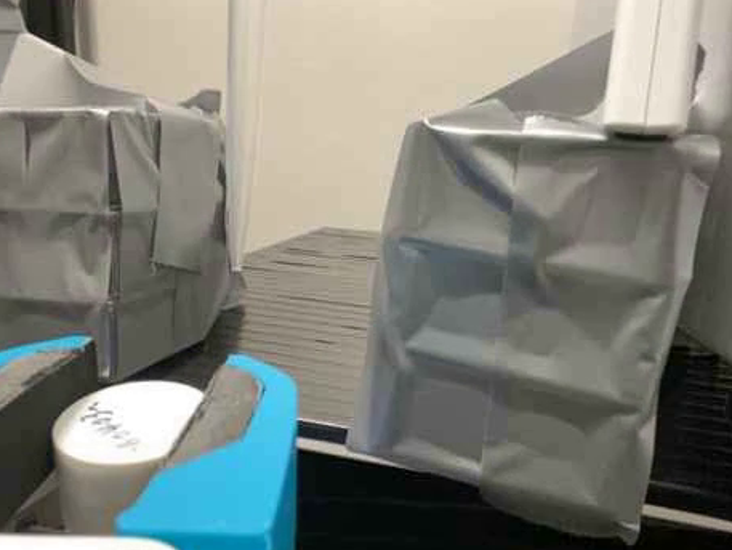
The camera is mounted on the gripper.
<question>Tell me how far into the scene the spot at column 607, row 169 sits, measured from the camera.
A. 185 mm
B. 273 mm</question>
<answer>A.</answer>
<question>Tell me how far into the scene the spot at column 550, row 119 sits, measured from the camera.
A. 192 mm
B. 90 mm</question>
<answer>A.</answer>
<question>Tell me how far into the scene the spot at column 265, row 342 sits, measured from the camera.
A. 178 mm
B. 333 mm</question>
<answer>B.</answer>
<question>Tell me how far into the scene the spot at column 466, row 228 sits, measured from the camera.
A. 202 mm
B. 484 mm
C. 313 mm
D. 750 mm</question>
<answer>A.</answer>
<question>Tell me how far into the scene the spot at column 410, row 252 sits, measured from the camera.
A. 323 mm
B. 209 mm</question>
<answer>B.</answer>
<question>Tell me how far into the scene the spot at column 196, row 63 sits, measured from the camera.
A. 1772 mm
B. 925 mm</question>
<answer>B.</answer>
